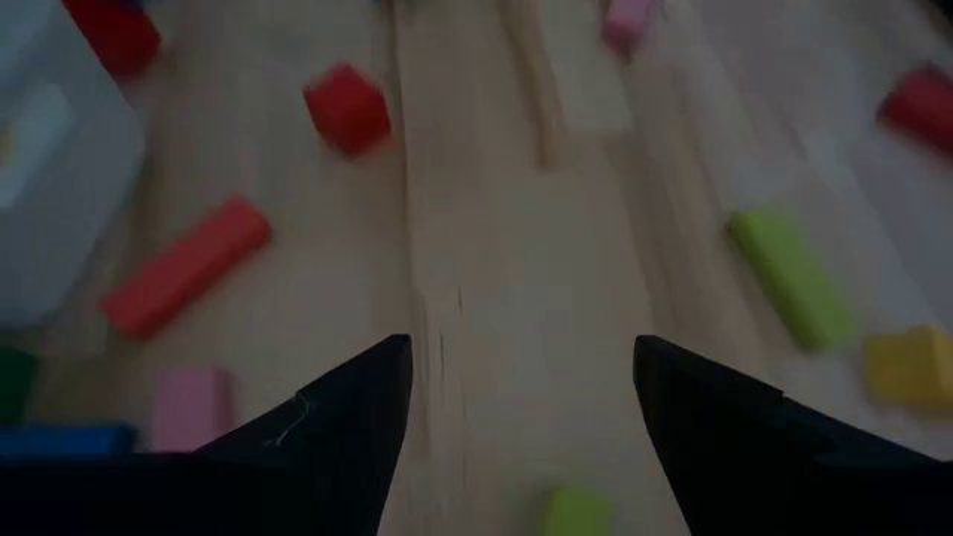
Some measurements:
If the small green block at pixel (18, 364) were mistakenly moved to exactly where the red block at pixel (176, 276) is, would it shift to the left or right? Format: JSON -> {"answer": "right"}
Assuming the lens faces south, is the red block at pixel (176, 276) west or east of the small green block at pixel (18, 364)? Format: JSON -> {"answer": "west"}
Which way, left or right, should the blue block at pixel (34, 439) be pushed, as seen from the camera, to bring it to the middle of the picture? Format: JSON -> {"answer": "right"}
One statement says the blue block at pixel (34, 439) is right of the image centre; another says it is left. Which should be accepted, the first or the second? Format: JSON -> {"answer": "the second"}
